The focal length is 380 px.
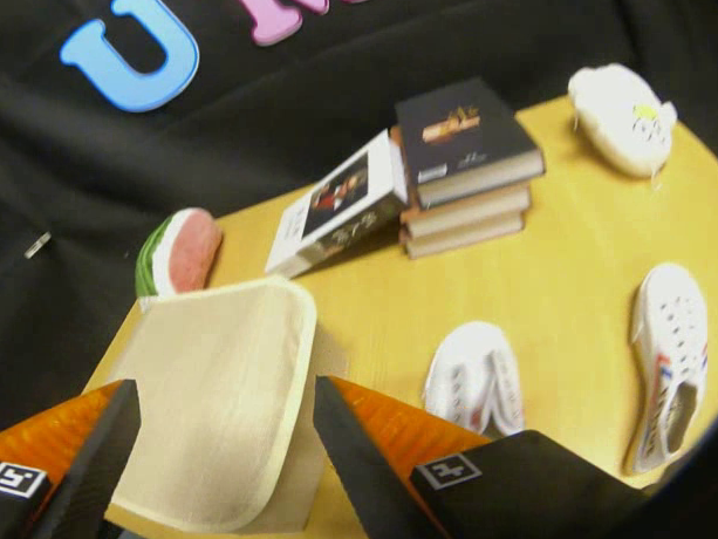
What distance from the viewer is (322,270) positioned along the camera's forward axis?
613 mm

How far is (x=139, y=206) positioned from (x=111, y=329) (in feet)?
1.497

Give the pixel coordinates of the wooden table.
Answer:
(561, 281)

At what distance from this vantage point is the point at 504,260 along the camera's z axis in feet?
1.555

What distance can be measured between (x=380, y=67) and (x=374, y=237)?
412mm

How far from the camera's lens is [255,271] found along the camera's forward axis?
0.678 meters

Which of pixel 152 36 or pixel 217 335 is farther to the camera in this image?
pixel 152 36

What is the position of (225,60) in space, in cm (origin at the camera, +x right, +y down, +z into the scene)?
(-24.4, -49.3, 64.4)

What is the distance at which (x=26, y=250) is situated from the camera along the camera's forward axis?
798mm

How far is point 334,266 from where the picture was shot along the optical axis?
1.995 feet

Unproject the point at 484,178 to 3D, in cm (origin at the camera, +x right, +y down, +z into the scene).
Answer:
(15.7, -11.5, 43.5)

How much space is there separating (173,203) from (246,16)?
1.884ft

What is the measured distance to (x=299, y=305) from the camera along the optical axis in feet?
1.081

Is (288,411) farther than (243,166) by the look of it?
No

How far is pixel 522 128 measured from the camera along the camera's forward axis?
1.427 ft

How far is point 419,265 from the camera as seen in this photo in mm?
536

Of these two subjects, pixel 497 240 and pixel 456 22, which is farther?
pixel 456 22

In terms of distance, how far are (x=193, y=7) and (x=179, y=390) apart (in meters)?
0.778
